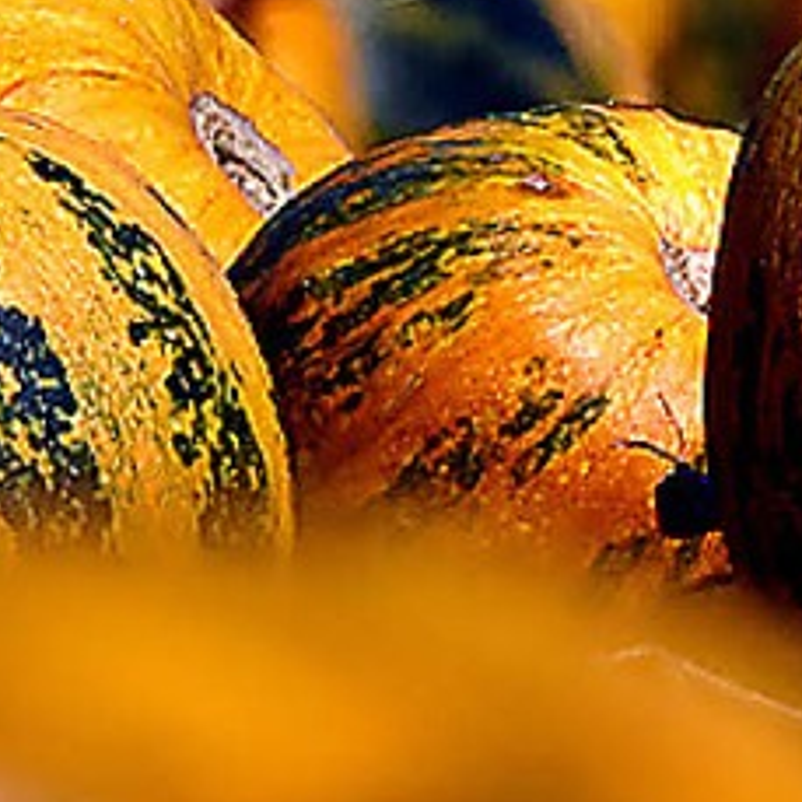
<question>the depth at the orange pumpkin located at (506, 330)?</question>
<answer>Approx. 1.91 meters.</answer>
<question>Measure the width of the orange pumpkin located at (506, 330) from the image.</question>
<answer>Approx. 0.16 meters.</answer>
